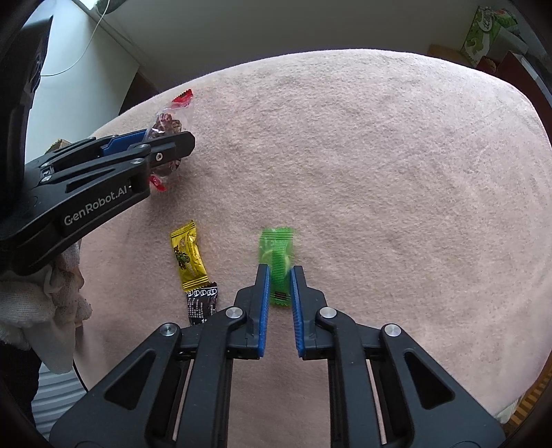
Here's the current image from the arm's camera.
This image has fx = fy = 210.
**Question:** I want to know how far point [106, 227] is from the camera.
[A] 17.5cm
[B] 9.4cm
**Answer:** A

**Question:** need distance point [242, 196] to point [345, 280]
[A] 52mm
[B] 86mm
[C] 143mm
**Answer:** B

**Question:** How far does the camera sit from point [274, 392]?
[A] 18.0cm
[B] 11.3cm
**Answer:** B

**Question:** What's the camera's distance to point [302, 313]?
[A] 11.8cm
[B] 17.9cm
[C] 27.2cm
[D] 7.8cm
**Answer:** D

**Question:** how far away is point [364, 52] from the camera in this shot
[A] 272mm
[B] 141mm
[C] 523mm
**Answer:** B

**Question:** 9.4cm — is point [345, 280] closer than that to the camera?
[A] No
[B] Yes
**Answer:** A

